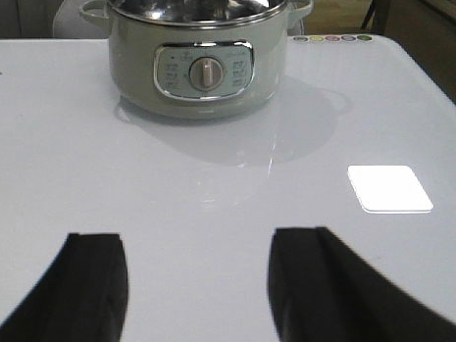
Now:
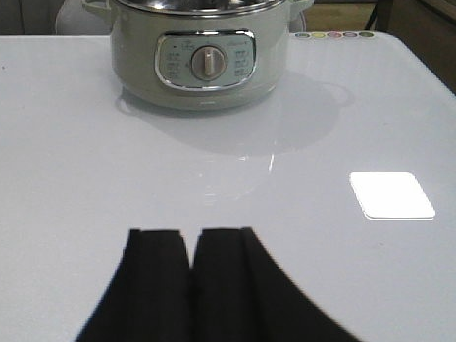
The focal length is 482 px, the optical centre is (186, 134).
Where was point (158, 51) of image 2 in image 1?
[156, 61]
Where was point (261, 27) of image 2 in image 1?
[259, 37]
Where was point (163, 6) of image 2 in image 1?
[160, 17]
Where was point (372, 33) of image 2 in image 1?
[370, 36]
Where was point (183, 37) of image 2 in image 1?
[181, 48]
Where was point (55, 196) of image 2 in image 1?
[54, 209]
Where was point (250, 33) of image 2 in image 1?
[248, 44]
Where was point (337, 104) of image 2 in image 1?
[335, 111]
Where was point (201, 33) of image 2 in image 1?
[199, 45]
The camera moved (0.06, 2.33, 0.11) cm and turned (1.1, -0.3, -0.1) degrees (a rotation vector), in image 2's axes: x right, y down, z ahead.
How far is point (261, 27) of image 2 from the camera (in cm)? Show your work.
Match in image 1: (259, 37)
Lens distortion: small
Without the rotation = (259, 37) rotated by (-1.1, 0.3, 0.1) degrees = (261, 47)
Shift in y = 47 - 27 = 20 px
Pixels from centre = 47 - 134 = -87 px
Depth = (focal length * move down - pixels from centre * move ahead) / shift = (482 * 2.33 - (-87) * 0.11) / 20 = (1123.06 - (-9.57)) / 20 = 1132.63 / 20 = 56.6 cm
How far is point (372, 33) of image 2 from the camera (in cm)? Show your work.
Match in image 1: (370, 36)
Lens distortion: small
Without the rotation = (370, 36) rotated by (-1.1, 0.3, 0.1) degrees = (372, 46)
Shift in y = 46 - 33 = 13 px
Pixels from centre = 46 - 134 = -88 px
Depth = (focal length * move down - pixels from centre * move ahead) / shift = (482 * 2.33 - (-88) * 0.11) / 13 = (1123.06 - (-9.68)) / 13 = 1132.74 / 13 = 87.1 cm
